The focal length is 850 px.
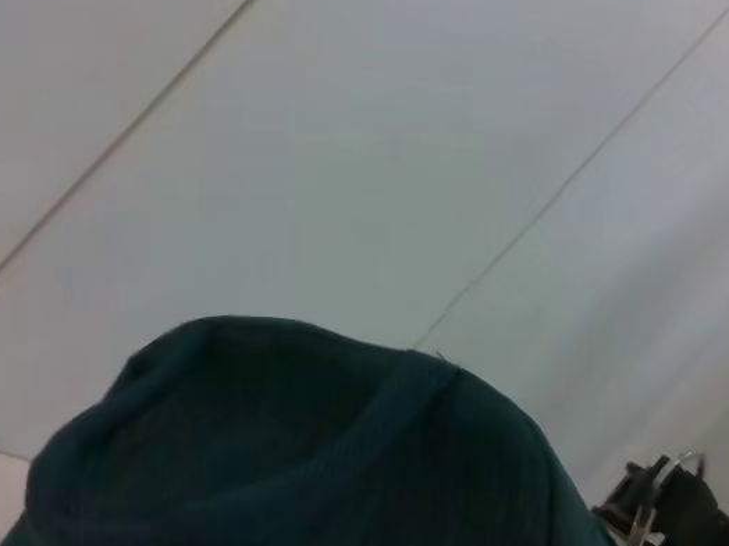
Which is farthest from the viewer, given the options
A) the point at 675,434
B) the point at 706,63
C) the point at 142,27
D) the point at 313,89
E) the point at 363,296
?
the point at 675,434

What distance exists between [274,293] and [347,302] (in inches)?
3.01

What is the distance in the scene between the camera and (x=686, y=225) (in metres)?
0.977

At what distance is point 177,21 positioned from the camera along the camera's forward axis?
16.71 inches

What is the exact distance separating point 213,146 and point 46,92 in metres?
0.101

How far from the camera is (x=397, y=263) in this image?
0.657 m

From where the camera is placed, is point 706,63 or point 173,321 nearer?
point 173,321

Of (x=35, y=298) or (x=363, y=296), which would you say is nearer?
(x=35, y=298)

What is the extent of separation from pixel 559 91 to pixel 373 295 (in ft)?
0.708

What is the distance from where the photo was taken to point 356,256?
0.620 meters

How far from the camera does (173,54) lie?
0.433 m

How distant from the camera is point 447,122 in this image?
1.966ft

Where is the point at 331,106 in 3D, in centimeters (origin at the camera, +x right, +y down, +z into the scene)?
(-2.0, -10.2, 52.1)

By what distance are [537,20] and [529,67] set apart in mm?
36

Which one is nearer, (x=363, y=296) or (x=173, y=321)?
(x=173, y=321)

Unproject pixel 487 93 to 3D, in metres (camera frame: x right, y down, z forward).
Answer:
(0.088, -0.128, 0.610)

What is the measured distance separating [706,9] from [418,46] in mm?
335

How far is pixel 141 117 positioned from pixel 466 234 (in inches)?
12.81

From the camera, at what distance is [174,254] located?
0.509 m

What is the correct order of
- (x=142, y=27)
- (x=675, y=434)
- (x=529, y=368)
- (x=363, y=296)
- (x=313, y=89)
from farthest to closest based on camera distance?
(x=675, y=434), (x=529, y=368), (x=363, y=296), (x=313, y=89), (x=142, y=27)

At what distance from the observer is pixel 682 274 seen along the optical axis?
106.2 centimetres

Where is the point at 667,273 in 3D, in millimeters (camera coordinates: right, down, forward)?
(365, 0, 1024)

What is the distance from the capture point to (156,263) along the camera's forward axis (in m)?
0.503
